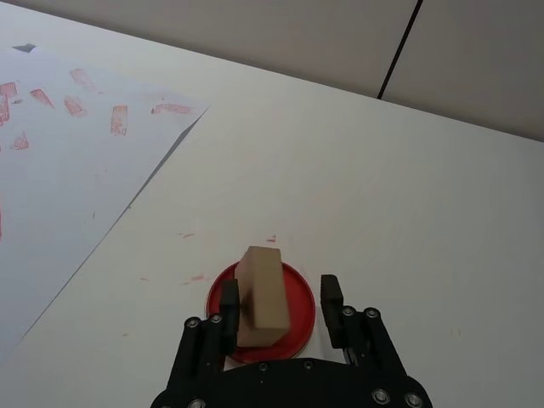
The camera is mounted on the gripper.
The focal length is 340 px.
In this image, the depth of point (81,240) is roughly 23 cm.
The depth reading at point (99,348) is 20 cm.
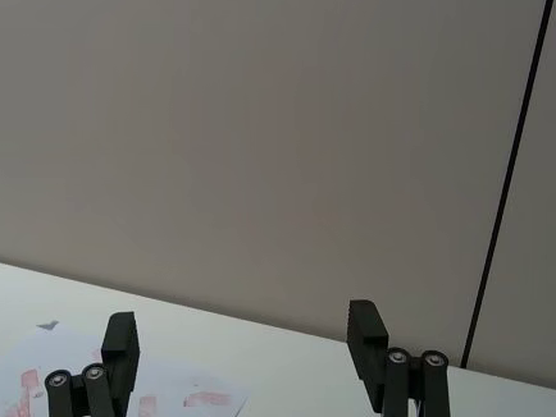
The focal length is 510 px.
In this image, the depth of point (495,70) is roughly 40 cm.
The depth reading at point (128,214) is 51 cm.
